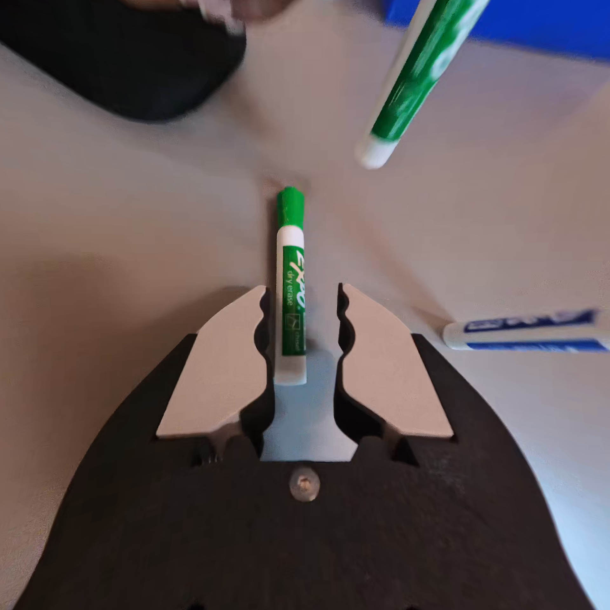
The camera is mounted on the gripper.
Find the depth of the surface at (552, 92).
23.5 centimetres
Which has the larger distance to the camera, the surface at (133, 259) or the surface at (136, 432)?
the surface at (133, 259)
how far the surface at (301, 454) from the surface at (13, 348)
16.7 centimetres
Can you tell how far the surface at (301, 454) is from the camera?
15.1 centimetres
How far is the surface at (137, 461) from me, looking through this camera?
5.7 centimetres
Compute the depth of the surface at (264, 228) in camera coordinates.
17.0 centimetres
